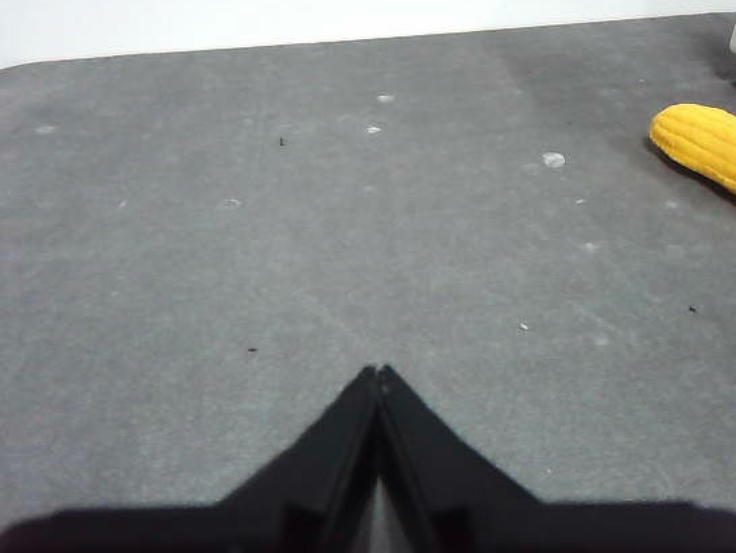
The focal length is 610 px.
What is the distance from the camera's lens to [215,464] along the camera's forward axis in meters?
0.245

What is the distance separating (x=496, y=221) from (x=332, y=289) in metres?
0.116

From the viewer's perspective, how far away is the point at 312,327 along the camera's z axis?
30.7 centimetres

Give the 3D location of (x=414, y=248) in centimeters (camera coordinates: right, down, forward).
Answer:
(2.7, -1.6, 35.8)

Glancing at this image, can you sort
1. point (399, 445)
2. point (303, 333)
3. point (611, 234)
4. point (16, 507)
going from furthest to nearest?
point (611, 234) > point (303, 333) > point (16, 507) > point (399, 445)

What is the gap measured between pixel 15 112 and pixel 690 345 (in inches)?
23.23

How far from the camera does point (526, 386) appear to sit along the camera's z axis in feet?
0.883

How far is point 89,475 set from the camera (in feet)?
0.801

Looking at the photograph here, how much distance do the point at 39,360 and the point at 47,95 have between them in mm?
413

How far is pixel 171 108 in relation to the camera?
0.561m

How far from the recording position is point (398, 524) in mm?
99

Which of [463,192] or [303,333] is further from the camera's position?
[463,192]

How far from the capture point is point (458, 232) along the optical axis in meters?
0.370

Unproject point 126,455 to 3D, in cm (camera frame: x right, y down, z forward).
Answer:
(-9.7, 7.2, 25.1)

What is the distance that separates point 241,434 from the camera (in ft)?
0.841

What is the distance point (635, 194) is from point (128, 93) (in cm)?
47.4

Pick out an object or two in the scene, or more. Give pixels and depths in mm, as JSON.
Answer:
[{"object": "yellow corn cob", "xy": [731, 155], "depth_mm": 370}]

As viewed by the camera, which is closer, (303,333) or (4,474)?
(4,474)
